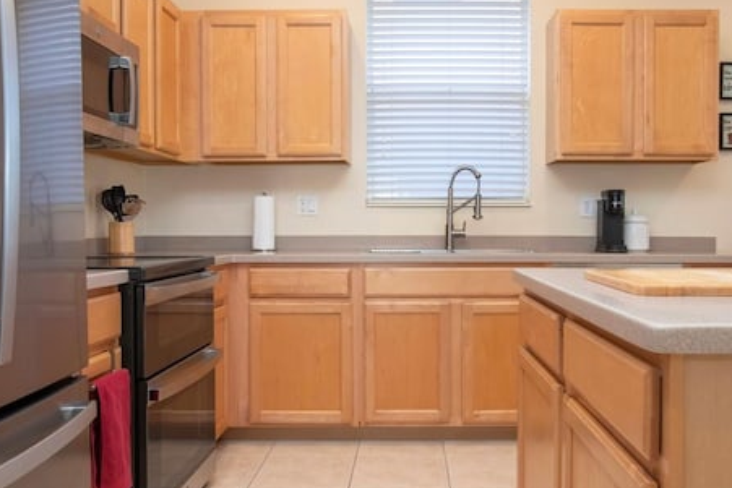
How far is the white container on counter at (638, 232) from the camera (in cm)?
324.6
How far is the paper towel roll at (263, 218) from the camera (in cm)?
321.9
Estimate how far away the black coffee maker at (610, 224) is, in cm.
321.1
